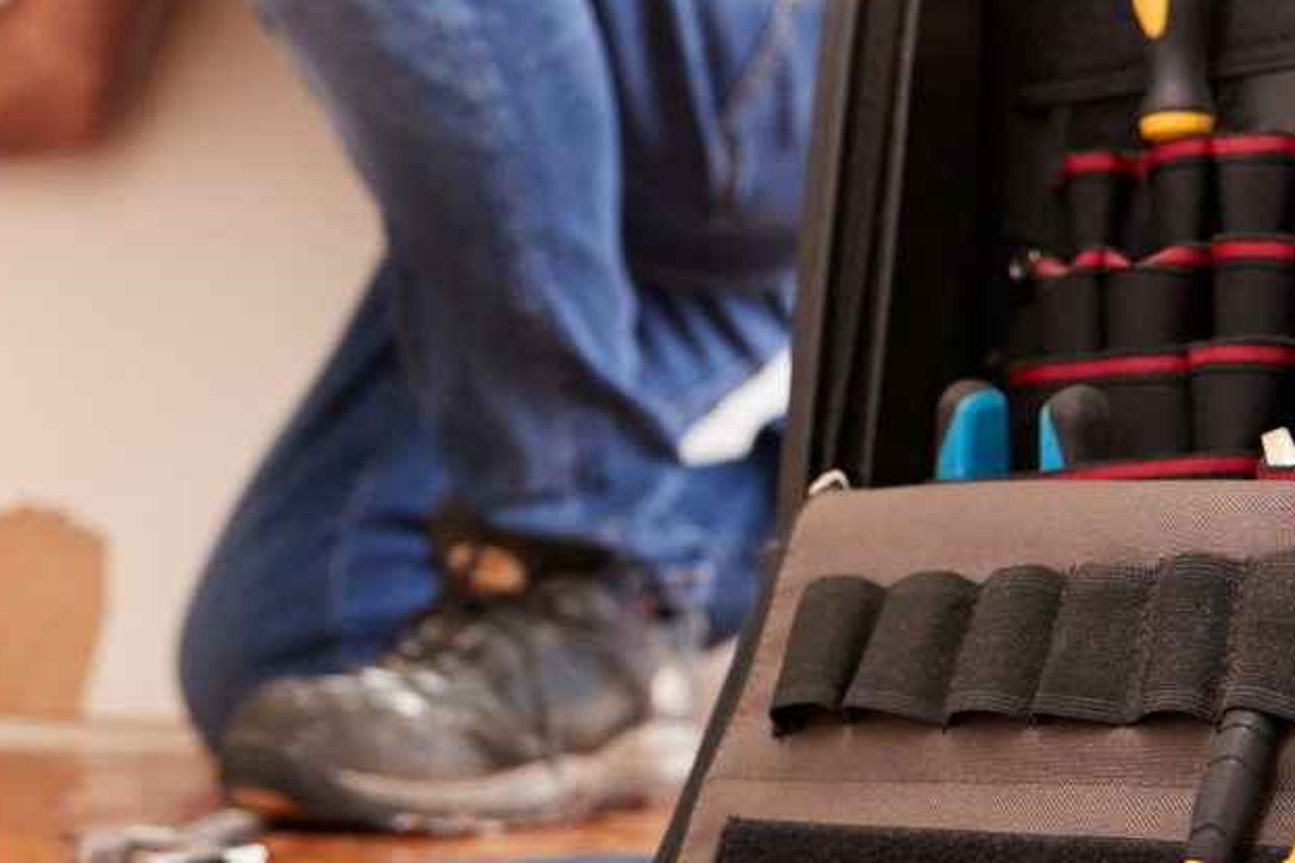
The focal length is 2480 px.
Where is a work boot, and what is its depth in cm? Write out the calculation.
Pixel: (486, 699)
Edges: (228, 778), (701, 632)
Apparent size = sqrt((701 - 228)^2 + (778 - 632)^2) = 495 px
Actual size: about 28.5 cm
Depth = focal length * actual size / apparent size = 2480 * 28.5 / 495 = 142.8 cm
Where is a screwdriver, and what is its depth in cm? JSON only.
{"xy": [1239, 763], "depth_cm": 71.9}
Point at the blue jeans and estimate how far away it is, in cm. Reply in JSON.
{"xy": [516, 136], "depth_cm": 144.8}
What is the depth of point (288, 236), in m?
1.974
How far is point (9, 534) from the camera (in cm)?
196.6
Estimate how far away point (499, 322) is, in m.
1.471
